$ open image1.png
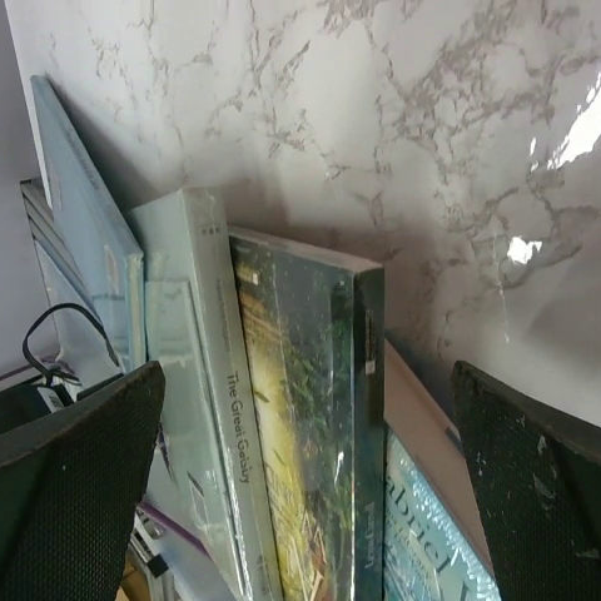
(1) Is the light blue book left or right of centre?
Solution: left
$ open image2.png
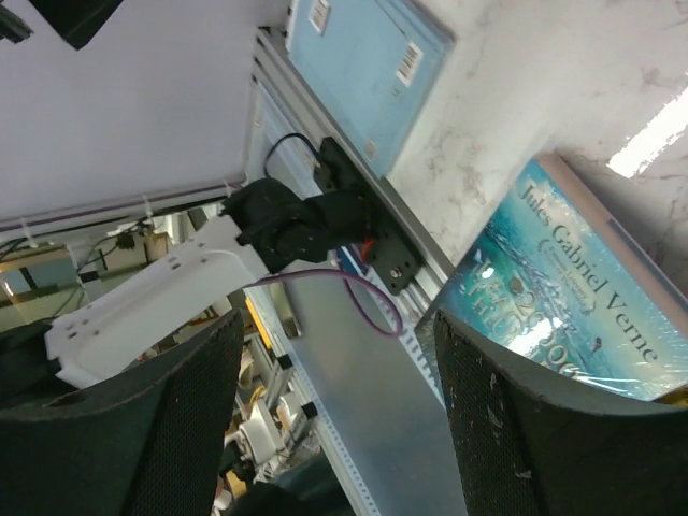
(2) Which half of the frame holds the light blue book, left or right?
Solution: right
